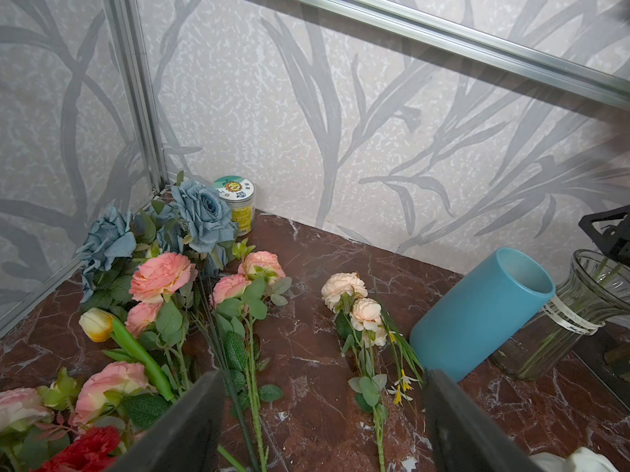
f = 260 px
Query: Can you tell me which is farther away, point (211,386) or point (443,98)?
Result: Point (443,98).
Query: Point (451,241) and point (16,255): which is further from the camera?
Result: Point (451,241).
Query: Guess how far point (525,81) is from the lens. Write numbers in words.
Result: Forty centimetres.
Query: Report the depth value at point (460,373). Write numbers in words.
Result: Thirty-nine centimetres.
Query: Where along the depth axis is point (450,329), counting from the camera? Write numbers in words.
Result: Thirty-seven centimetres.
